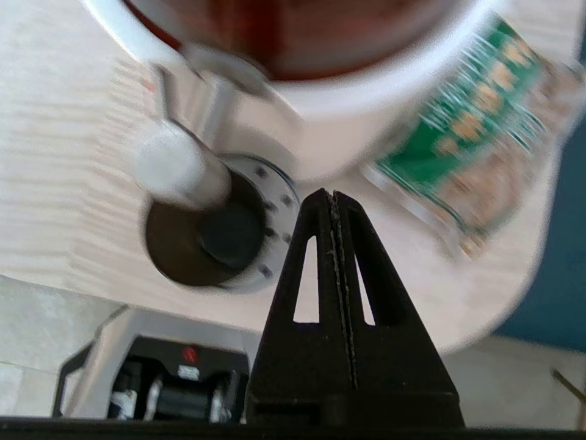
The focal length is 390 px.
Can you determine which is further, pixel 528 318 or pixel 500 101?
pixel 528 318

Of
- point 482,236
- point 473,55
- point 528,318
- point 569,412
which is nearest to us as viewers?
point 473,55

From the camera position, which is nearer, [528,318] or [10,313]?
[528,318]

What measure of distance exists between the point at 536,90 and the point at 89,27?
40.8cm

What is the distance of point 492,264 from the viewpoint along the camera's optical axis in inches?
14.65

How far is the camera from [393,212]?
1.243ft

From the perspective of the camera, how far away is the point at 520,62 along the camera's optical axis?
11.65 inches

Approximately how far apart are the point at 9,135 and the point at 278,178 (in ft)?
0.886

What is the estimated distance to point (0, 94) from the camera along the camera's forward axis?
0.379 metres

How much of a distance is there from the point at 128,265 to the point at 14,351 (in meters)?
1.068

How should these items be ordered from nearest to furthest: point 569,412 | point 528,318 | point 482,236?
point 482,236
point 528,318
point 569,412

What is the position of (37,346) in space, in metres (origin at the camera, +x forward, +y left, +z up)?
(1.138, 0.750, -0.371)

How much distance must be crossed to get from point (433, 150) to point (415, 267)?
0.119 metres

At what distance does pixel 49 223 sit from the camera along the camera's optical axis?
14.73 inches

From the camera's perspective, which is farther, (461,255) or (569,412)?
(569,412)

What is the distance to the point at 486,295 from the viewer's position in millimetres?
371

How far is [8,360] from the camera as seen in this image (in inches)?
44.84

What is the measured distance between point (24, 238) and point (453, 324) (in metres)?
0.417

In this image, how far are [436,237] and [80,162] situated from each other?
0.350 metres

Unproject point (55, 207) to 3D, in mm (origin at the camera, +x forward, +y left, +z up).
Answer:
(375, 228, 12)

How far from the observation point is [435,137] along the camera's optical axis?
308mm

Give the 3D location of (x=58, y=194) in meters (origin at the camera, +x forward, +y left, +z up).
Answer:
(0.376, 0.226, 0.024)

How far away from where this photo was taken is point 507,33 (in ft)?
0.973
